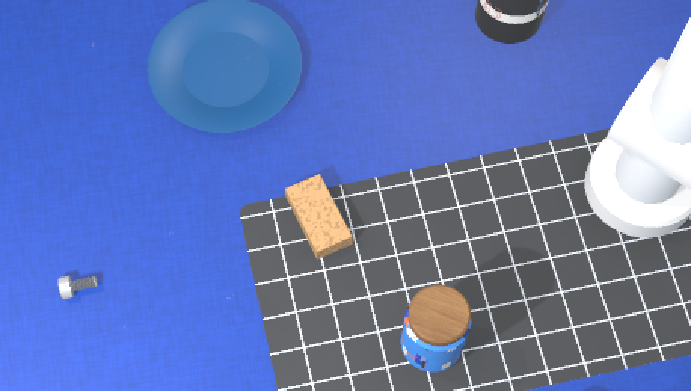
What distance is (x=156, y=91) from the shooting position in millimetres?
1232

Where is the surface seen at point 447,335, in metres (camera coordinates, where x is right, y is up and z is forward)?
(0.094, -0.129, 1.031)

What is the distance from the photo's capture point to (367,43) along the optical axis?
4.190 ft

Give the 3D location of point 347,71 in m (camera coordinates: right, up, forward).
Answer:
(0.002, 0.138, 1.261)

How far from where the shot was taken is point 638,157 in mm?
1100

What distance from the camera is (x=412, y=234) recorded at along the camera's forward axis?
3.869 ft

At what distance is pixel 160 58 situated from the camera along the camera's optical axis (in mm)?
1252

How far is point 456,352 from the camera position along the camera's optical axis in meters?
1.07

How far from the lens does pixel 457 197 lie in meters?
1.20

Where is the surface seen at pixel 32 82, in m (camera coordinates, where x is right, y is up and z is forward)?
(-0.353, 0.128, 1.253)

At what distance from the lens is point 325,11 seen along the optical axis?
4.246 ft

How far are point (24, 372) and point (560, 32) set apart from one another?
69.3 cm

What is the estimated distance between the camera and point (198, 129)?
121.3cm
